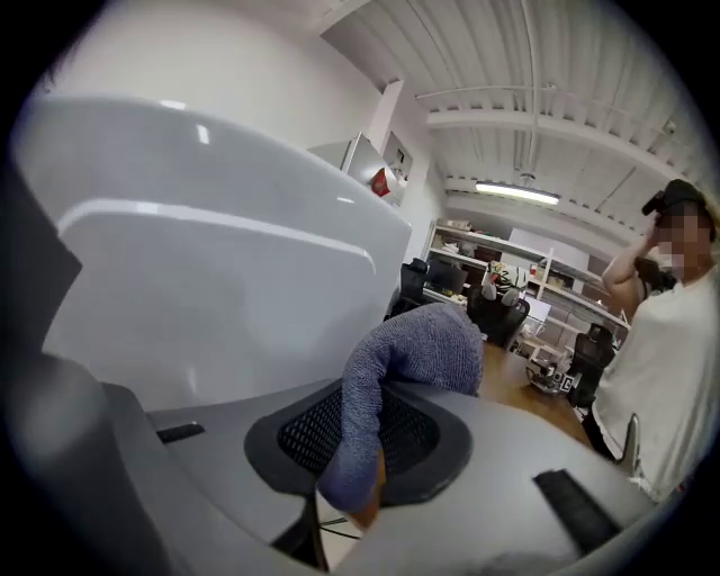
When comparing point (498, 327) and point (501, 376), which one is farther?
point (498, 327)

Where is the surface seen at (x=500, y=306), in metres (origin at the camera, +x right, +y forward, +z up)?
(1.076, 1.120, -0.141)

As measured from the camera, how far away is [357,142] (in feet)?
2.04

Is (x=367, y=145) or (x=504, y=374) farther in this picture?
(x=367, y=145)

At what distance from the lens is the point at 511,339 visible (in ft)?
3.62

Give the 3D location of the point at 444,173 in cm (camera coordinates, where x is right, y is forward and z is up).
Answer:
(158.7, 274.0, 222.9)

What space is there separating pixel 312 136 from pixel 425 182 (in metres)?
1.90

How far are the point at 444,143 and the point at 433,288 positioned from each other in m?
2.31

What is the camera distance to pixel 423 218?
256.5 centimetres

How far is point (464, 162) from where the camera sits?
2.21 m

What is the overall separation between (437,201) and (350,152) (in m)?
2.83

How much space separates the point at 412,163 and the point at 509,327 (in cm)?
187.3

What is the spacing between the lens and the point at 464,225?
2593 millimetres

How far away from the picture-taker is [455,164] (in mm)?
2358

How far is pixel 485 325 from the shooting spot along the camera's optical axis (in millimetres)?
1235

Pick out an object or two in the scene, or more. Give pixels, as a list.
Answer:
- cloth [411, 361]

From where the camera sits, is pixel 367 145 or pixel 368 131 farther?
pixel 368 131

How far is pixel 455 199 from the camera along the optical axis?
3.11m
